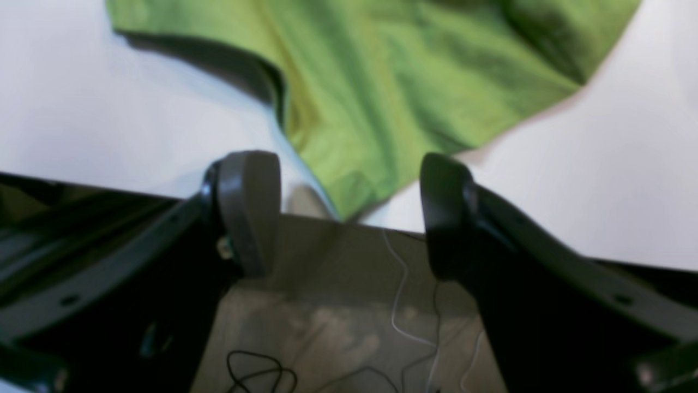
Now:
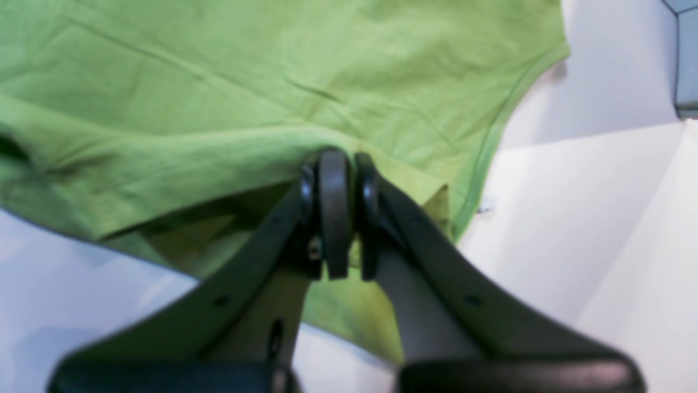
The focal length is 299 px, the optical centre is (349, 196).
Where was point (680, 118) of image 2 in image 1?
out of view
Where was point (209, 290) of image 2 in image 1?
on the gripper
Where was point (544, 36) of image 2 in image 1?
out of view
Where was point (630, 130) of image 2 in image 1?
out of view
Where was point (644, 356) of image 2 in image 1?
out of view
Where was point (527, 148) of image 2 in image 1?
out of view
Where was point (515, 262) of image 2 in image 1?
out of view
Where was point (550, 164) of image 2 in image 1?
out of view
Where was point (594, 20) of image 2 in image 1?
out of view
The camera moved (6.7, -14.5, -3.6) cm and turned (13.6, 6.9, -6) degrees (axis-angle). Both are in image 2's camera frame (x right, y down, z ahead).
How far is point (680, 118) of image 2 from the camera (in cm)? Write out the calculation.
Match in image 1: out of view, so can't triangulate
Depth by eye ≈ 24.5 cm
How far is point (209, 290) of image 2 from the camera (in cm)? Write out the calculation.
Match in image 1: it moves with the camera, so can't triangulate
Depth by eye ≈ 6.0 cm
